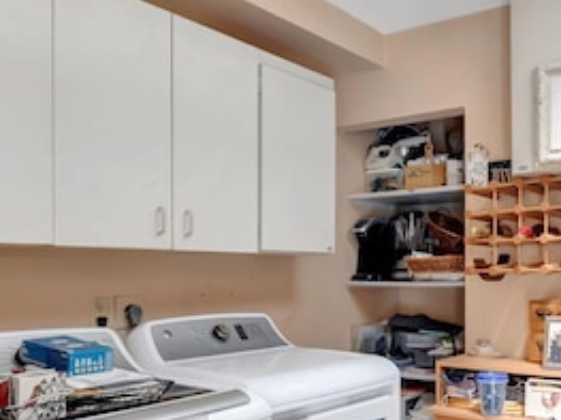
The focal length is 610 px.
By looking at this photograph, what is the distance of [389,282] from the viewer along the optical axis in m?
3.09

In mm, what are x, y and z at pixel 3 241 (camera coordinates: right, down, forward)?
(-734, 99, 1843)

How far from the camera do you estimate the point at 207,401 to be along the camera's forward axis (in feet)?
5.52

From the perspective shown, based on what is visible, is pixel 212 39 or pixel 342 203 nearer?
pixel 212 39

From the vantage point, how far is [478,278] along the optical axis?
8.69 feet

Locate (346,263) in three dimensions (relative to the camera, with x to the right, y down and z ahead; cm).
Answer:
(38, 30, 335)

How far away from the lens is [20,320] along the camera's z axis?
88.0 inches

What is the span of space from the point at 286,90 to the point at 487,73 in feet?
3.01

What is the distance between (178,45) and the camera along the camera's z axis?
90.0 inches

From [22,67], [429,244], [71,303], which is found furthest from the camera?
[429,244]

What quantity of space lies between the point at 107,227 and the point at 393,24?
1.73 meters

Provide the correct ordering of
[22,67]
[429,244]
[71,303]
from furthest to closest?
1. [429,244]
2. [71,303]
3. [22,67]

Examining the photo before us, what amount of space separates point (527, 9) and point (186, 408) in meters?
2.00

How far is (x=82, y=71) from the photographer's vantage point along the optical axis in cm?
204

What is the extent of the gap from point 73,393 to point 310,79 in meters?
1.67

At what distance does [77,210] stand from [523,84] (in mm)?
1729

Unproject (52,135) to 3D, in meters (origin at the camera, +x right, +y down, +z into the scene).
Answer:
(-0.63, -0.20, 1.95)

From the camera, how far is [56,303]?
2330mm

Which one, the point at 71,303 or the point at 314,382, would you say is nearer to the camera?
the point at 314,382

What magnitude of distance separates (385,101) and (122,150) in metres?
1.49

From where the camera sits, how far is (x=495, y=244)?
8.25 feet

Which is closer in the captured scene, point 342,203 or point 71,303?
point 71,303

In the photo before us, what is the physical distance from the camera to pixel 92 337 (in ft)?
6.95
